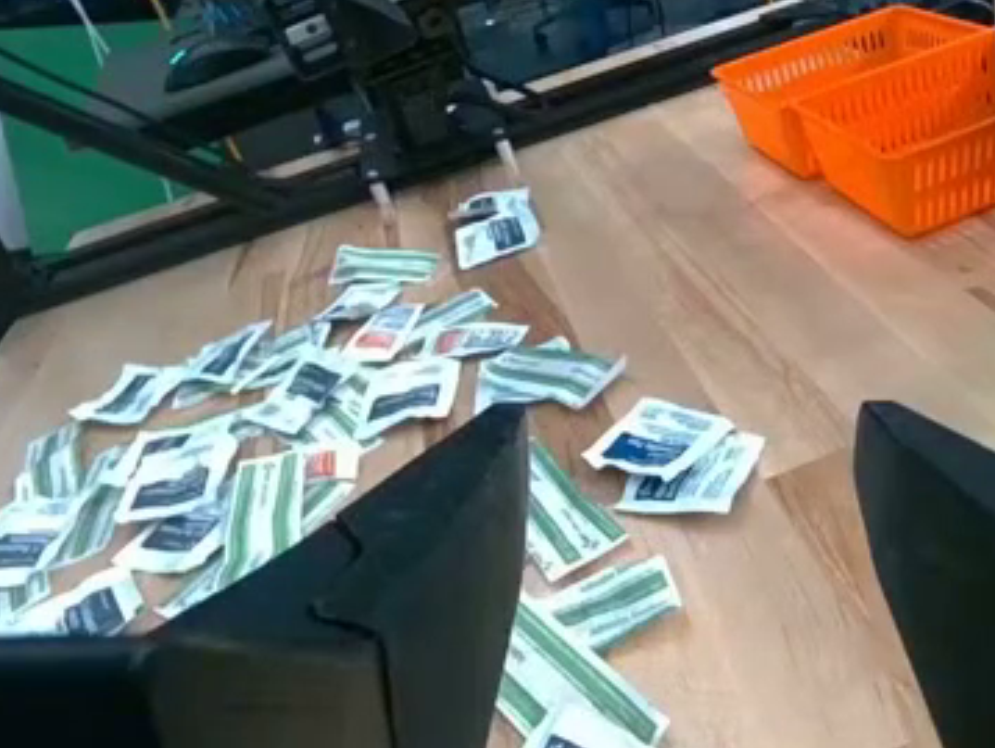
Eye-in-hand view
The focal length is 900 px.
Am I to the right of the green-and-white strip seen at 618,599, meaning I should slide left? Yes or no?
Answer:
Yes.
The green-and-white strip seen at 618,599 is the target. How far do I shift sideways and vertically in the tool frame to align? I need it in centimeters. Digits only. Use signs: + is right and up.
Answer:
(-1.1, -16.6)
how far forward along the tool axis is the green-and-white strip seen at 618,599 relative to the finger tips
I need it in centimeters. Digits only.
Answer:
16.7
